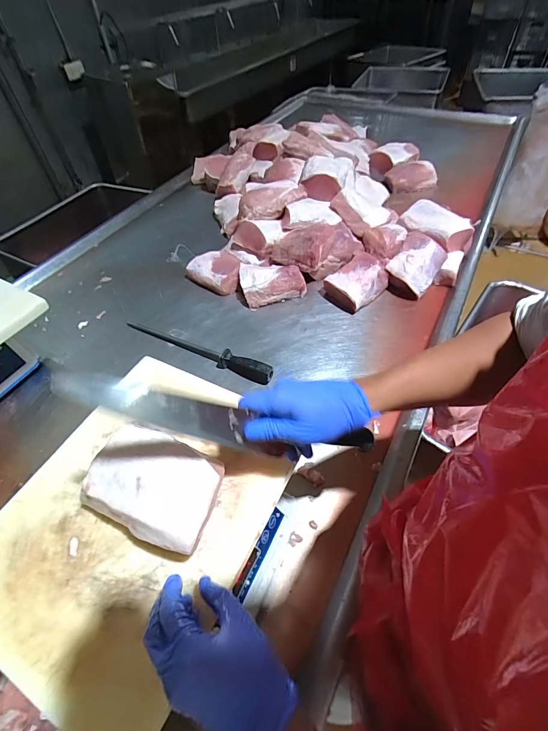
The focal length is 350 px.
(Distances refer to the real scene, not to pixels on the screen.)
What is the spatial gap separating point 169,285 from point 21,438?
1.699ft

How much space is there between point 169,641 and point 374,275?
0.821m

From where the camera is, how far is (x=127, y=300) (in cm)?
97.6

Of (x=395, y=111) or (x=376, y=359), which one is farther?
(x=395, y=111)

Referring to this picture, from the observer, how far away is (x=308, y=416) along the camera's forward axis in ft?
1.199

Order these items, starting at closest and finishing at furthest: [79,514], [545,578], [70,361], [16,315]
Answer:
1. [545,578]
2. [79,514]
3. [16,315]
4. [70,361]

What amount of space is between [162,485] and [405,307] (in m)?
0.744

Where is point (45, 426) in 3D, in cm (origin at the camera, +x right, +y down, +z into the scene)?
(-47.0, 12.6, 72.4)

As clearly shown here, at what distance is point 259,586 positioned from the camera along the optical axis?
1.561 ft

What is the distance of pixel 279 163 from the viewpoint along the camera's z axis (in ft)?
3.767

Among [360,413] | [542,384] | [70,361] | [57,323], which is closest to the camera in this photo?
[542,384]

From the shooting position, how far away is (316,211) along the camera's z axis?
972mm

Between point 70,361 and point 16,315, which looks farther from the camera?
point 70,361

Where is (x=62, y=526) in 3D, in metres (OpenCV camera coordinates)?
(-0.260, 0.198, 0.431)

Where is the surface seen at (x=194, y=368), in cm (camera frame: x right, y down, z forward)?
(-17.9, 0.6, 79.7)

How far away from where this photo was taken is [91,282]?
1071 millimetres

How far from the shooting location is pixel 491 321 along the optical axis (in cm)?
40.4

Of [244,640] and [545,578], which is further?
[244,640]

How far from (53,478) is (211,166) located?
130.3 cm

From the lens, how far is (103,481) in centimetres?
40.1

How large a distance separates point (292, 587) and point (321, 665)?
0.095m

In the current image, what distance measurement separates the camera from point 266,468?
0.455 meters

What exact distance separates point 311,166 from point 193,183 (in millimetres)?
649
